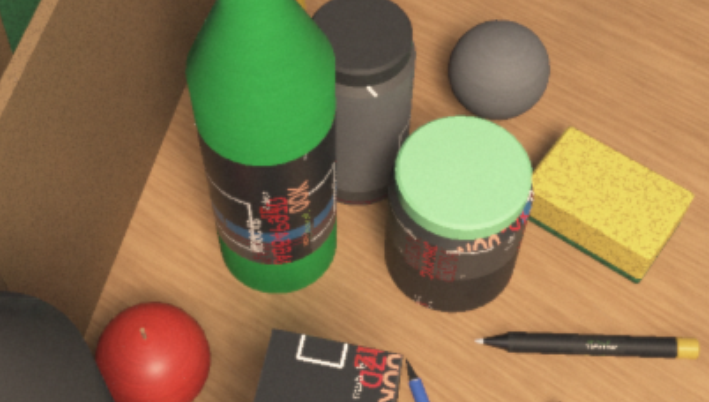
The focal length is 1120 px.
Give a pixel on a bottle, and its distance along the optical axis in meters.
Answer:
(263, 101), 0.534 meters

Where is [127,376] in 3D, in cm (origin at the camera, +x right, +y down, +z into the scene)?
(-12.6, 9.8, 61.3)

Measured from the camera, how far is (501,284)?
2.244 feet

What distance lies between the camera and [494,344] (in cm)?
67.7

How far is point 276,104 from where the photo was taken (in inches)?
21.12

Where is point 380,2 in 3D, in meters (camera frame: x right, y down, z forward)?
(0.015, -0.113, 0.636)

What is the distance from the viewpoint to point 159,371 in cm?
61.4

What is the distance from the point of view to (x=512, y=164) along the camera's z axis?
627 millimetres

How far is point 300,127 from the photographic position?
0.555m

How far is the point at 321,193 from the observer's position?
625 millimetres

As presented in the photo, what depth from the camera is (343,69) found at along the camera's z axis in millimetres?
612

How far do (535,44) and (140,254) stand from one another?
0.289 m
